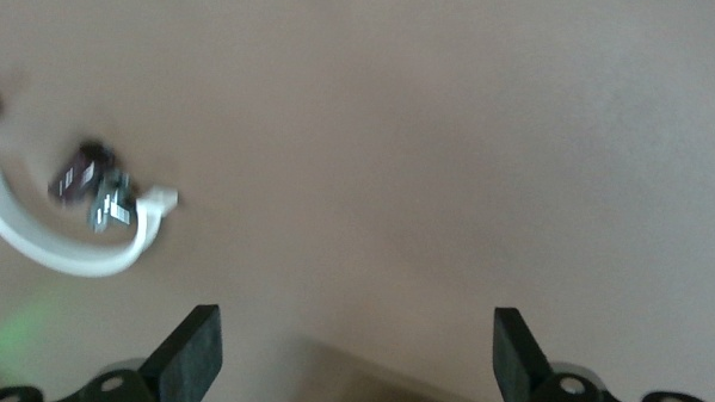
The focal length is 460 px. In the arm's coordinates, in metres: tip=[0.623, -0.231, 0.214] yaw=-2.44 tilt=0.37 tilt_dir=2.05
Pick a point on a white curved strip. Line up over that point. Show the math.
White curved strip: at (60, 253)
Spot straight below the gripper: (394, 116)
Gap right in the image ~ -0.326 m
Gap up in the image ~ -0.142 m
Image right, in the arm's axes = (cos(yaw), sin(yaw)) = (cos(-2.44), sin(-2.44)) = (-0.764, -0.645)
Image up, in the arm's axes = (-sin(yaw), cos(yaw)) = (0.645, -0.764)
Move = gap right * image right + gap up * image up = -0.326 * (-0.764, -0.645) + (-0.142) * (0.645, -0.764) = (0.157, 0.319) m
New position = tip + move = (0.623, -0.231) + (0.157, 0.319) = (0.780, 0.088) m
Length of the move = sqrt(0.157**2 + 0.319**2) = 0.356 m
Lined up before the move (within 0.02 m)? 0.356 >= 0.02, so no
